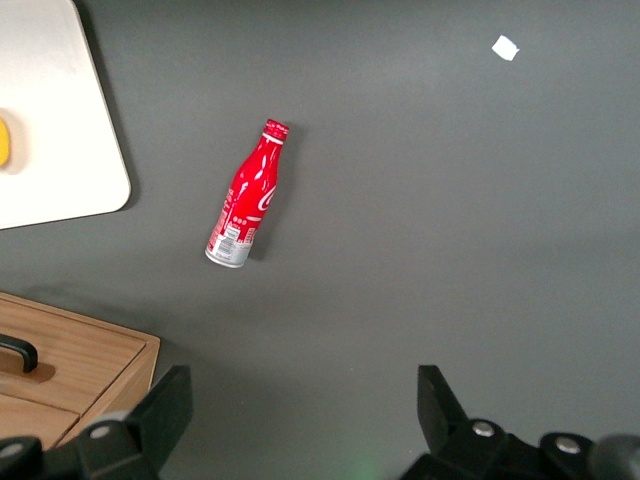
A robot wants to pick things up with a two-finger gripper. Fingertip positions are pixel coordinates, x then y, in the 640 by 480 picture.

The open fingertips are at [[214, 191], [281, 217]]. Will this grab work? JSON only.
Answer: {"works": true}

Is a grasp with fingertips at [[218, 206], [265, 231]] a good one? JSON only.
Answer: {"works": true}

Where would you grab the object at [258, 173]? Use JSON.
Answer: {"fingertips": [[225, 181], [278, 204]]}

